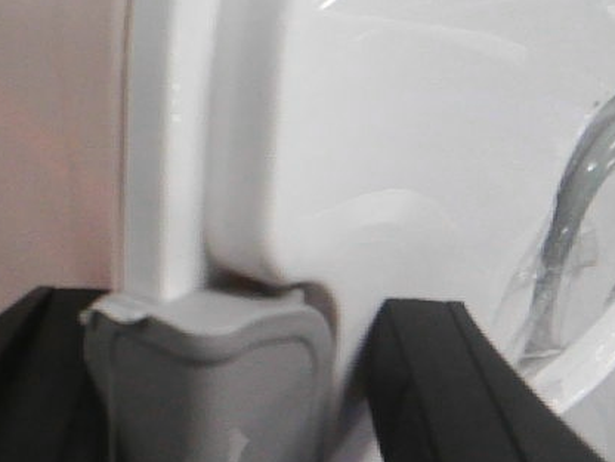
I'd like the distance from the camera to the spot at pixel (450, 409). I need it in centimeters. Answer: Roughly 8.9 cm from the viewpoint.
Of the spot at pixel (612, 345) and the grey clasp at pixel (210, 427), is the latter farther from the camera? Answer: no
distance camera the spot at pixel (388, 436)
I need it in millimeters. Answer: Roughly 106 mm.
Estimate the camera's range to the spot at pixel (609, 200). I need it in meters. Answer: Roughly 0.174 m.
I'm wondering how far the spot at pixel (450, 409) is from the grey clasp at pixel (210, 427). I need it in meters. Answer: Around 0.029 m.
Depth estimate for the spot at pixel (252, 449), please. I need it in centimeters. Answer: It's roughly 9.7 cm from the lens.
